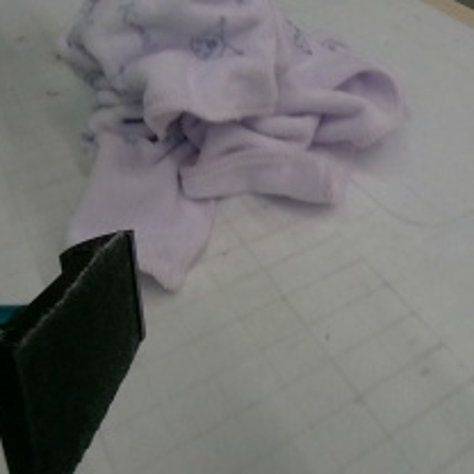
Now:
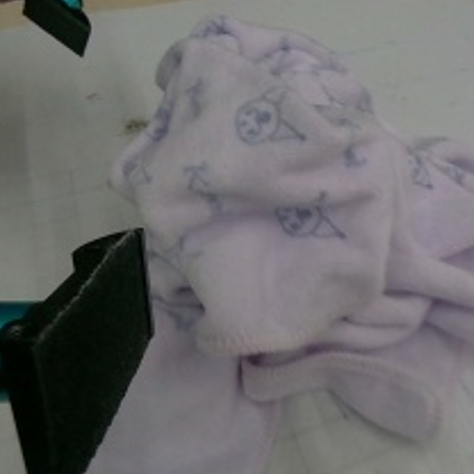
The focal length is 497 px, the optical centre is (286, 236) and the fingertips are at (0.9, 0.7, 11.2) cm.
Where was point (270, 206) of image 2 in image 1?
[186, 36]
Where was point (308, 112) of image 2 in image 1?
out of view
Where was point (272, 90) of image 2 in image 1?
out of view
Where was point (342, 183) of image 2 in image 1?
[236, 12]
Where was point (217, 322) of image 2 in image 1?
[155, 100]
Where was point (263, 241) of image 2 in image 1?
[184, 61]
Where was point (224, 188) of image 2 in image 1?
[150, 16]
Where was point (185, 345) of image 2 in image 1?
[133, 155]
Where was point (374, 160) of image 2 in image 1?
[257, 2]
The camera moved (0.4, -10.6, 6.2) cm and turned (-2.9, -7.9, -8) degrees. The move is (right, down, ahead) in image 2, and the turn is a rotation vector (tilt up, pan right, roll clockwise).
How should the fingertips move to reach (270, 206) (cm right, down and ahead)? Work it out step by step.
In image 1: (186, 36)
Lens distortion: small
Corrected for the turn = (186, 36) rotated by (2.9, 7.9, 8) degrees = (285, 2)
Shift in y = 2 - 206 = -204 px
Pixels from centre = 2 - 236 = -234 px
Depth = (focal length * move down - pixels from centre * move ahead) / shift = (497 * (-10.6) - (-234) * 6.2) / (-204) = (-5268.2 - (-1450.8)) / (-204) = -3817.4 / (-204) = 18.7 cm
Right of the camera = (x - centre x) * depth / focal length = (270 - 286) * 18.7 / 497 = -0.6 cm
Down from the camera = (y - centre y) * depth / focal length = (206 - 236) * 18.7 / 497 = -1.1 cm
Offset = (right, down, depth) - fingertips = (-0.6, -1.1, 18.7) - (0.9, 0.7, 11.2) = (-1.5, -1.8, 7.5) cm
Is that point where the fingertips would close? no
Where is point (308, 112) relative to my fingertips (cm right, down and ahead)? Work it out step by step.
In image 1: out of view, so can't triangulate
Estimated depth: about 17.2 cm
Right of the camera = (x - centre x) * depth / focal length = (308 - 286) * 17.2 / 497 = 0.8 cm
Down from the camera = (y - centre y) * depth / focal length = (112 - 236) * 17.2 / 497 = -4.3 cm
Offset = (right, down, depth) - fingertips = (0.8, -4.3, 17.2) - (0.9, 0.7, 11.2) = (-0.1, -5.0, 6.0) cm
Is that point where the fingertips would close? no
